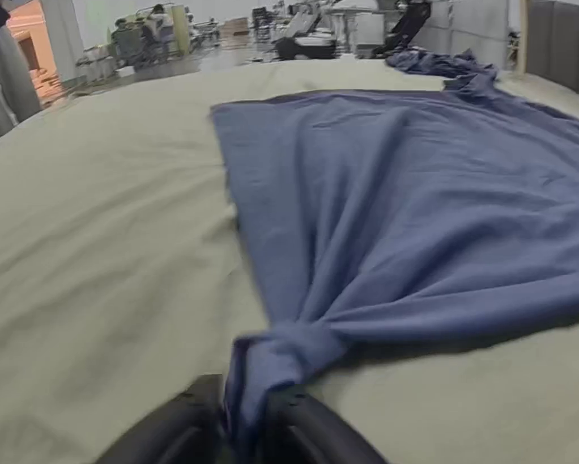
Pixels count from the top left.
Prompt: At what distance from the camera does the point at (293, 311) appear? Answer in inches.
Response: around 6.0 inches

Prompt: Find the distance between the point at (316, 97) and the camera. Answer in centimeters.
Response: around 46.3 centimeters

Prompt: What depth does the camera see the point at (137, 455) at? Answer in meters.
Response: around 0.056 meters

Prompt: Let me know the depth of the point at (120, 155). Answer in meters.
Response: around 0.353 meters

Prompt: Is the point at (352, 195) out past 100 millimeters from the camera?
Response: yes

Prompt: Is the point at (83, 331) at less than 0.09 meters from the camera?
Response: no

